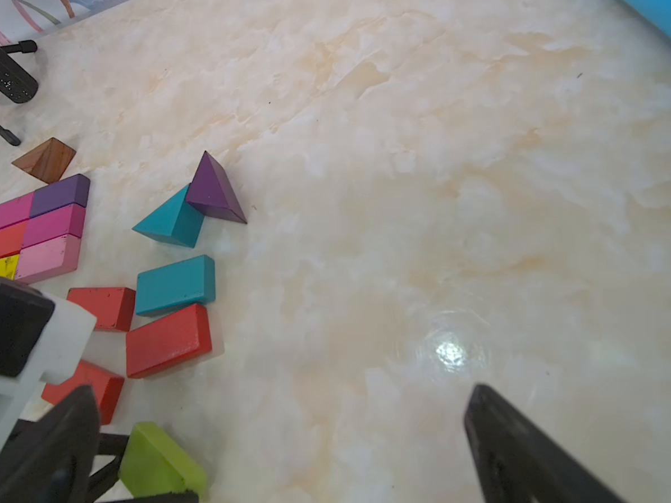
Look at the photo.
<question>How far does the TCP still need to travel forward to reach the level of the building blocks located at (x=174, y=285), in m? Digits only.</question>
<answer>0.156</answer>
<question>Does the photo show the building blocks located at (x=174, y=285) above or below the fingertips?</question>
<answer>above</answer>
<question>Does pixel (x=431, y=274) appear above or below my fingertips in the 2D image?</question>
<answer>above</answer>
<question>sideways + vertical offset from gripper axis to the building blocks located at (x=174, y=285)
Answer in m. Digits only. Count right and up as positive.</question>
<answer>[-0.079, -0.088]</answer>
